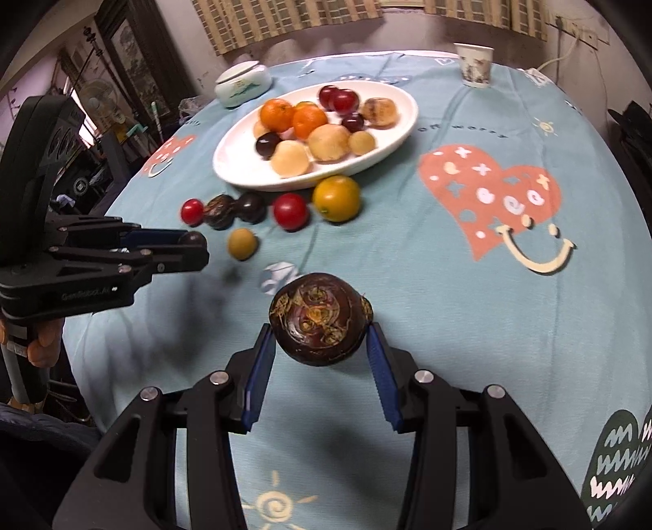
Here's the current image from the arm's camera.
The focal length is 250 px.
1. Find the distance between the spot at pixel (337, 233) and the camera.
201 millimetres
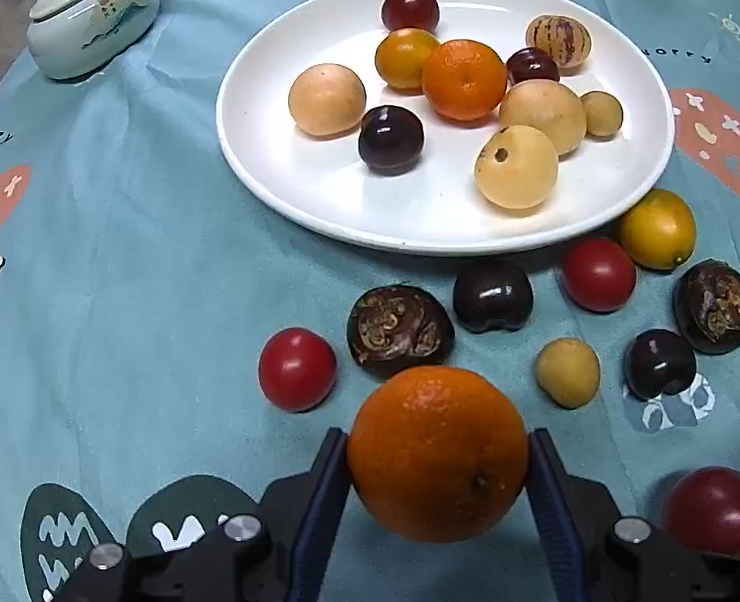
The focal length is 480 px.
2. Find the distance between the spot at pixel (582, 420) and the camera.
172 millimetres
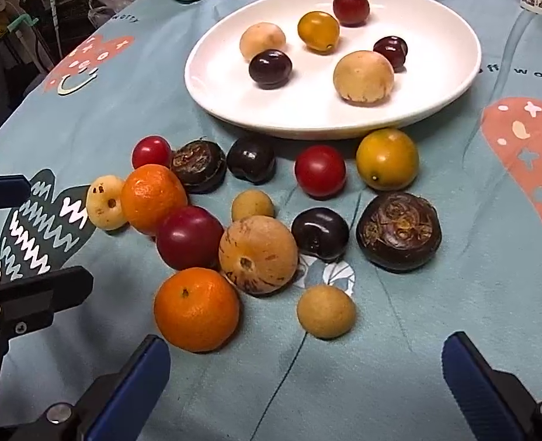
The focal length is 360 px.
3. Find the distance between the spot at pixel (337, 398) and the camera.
157 millimetres
